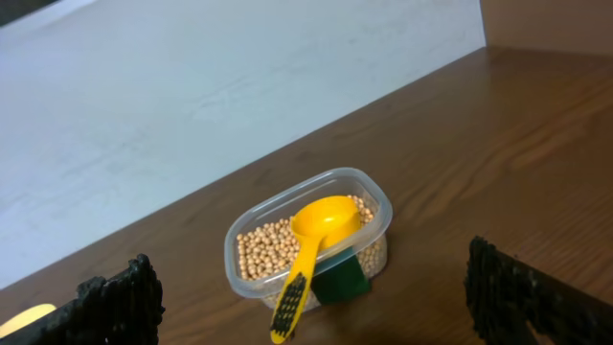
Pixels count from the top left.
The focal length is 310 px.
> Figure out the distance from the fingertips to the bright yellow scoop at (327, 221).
~20.9 cm.
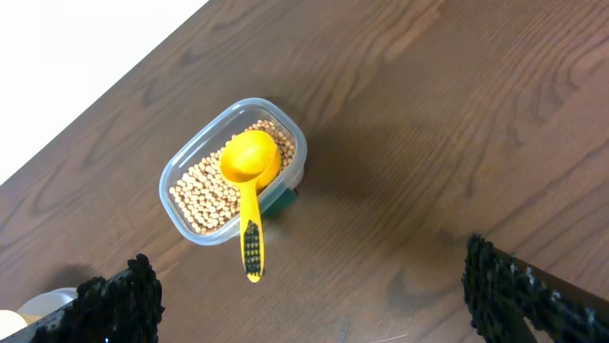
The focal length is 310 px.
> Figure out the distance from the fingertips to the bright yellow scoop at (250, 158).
~25.1 cm.
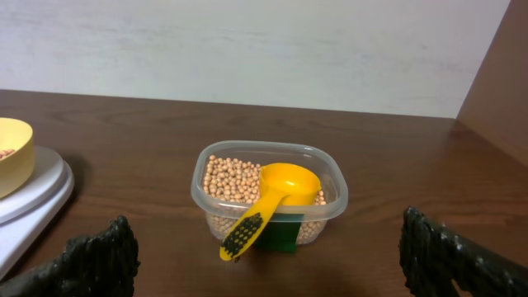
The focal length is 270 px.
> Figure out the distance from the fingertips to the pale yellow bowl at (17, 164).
~29.0 cm.
